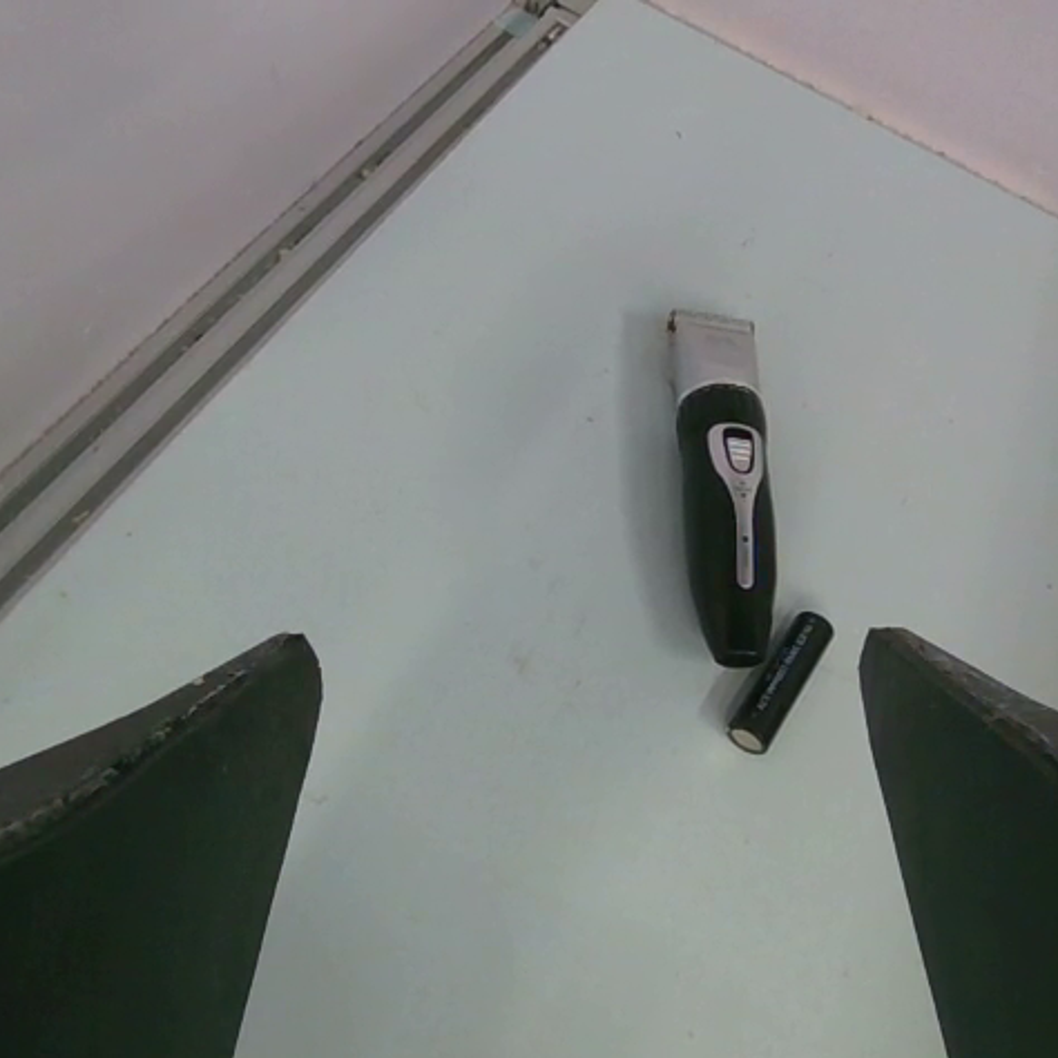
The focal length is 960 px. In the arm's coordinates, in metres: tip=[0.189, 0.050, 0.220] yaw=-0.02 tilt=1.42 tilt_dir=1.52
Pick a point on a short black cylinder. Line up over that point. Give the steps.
Short black cylinder: pixel (764, 708)
Going straight down, the gripper lands at: (453, 912)
Offset right in the image ≈ 0.116 m
Offset up in the image ≈ 0.079 m
Image right, in the arm's axes = (cos(yaw), sin(yaw)) = (cos(-0.02), sin(-0.02)) = (1.000, -0.020)
Image up, in the arm's axes = (-sin(yaw), cos(yaw)) = (0.020, 1.000)
Move = offset right · image right + offset up · image up = 0.116 · (1.000, -0.020) + 0.079 · (0.020, 1.000) = (0.118, 0.077) m
Target = tip + move = (0.189, 0.050) + (0.118, 0.077) = (0.307, 0.127) m
Length of the move = √(0.118² + 0.077²) = 0.141 m
Lined up before the move (within 0.02 m)? 0.141 ≥ 0.02, so no
